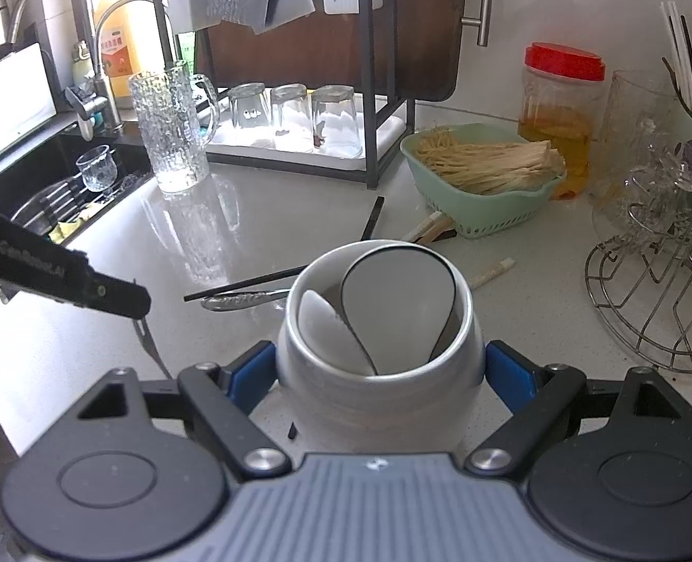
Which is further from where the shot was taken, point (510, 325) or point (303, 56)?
point (303, 56)

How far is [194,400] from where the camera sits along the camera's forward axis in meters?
0.075

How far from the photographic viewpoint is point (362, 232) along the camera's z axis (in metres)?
0.367

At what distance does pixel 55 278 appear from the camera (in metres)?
0.121

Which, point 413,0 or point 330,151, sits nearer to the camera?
point 413,0

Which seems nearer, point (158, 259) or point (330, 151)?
point (158, 259)

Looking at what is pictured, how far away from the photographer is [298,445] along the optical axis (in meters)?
0.223

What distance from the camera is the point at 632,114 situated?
0.300 meters

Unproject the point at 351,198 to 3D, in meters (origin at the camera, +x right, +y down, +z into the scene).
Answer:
(0.005, -0.090, 0.411)

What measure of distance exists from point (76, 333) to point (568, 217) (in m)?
0.513

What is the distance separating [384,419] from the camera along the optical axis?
104mm

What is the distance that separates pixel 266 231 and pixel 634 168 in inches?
14.02

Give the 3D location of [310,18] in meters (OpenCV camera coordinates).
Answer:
(-0.051, -0.320, 0.393)

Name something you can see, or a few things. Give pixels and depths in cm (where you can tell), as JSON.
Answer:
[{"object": "white jar", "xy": [373, 382], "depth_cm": 9.9}, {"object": "thin metal utensil", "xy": [152, 345]}]

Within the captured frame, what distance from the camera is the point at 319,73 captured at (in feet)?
1.453

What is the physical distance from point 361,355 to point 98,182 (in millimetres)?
679

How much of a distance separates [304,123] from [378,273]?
407 mm

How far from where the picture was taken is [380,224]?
37.4 centimetres
